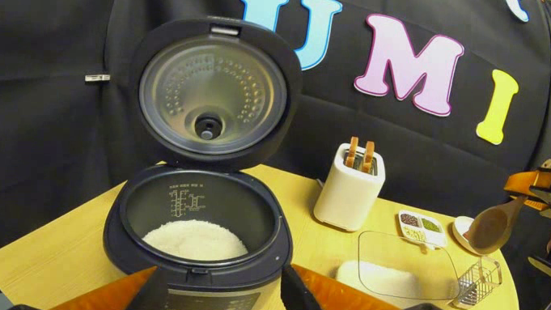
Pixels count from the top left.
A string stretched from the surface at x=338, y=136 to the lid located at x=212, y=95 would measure 553 millimeters.
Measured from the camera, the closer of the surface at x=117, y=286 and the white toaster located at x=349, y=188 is the surface at x=117, y=286.
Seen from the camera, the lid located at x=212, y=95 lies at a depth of 339 millimeters.
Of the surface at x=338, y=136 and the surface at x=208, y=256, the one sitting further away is the surface at x=338, y=136.
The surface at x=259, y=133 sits 385 millimeters from the camera.
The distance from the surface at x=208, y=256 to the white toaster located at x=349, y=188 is 327 millimeters.
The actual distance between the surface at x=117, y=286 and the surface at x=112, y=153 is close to 1002 millimeters.
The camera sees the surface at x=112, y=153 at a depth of 906 millimeters.
